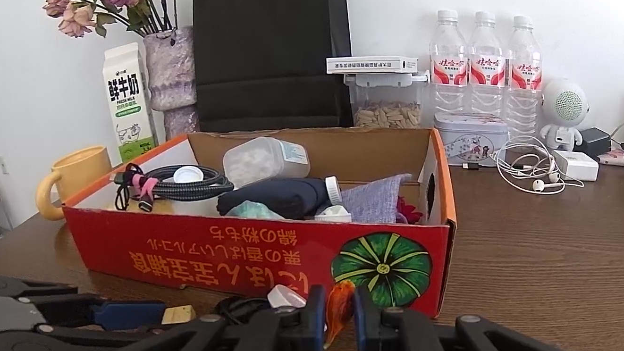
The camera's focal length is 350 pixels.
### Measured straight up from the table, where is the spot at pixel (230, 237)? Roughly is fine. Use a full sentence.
The spot at pixel (230, 237) is 6 centimeters above the table.

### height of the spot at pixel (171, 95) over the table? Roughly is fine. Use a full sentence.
Relative to the table, the height of the spot at pixel (171, 95) is 12 centimeters.

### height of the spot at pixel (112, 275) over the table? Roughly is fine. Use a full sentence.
Relative to the table, the height of the spot at pixel (112, 275) is 0 centimeters.

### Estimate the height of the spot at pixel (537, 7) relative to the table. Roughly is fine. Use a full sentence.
Relative to the table, the height of the spot at pixel (537, 7) is 25 centimeters.

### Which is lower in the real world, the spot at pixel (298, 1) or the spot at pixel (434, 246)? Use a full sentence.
The one that's lower is the spot at pixel (434, 246).

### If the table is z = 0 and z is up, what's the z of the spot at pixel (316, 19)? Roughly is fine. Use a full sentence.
Relative to the table, the height of the spot at pixel (316, 19) is 21 centimeters.

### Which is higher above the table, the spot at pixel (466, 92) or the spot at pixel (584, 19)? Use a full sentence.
The one that's higher is the spot at pixel (584, 19).

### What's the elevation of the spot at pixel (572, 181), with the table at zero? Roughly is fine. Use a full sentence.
The spot at pixel (572, 181) is 0 centimeters above the table.

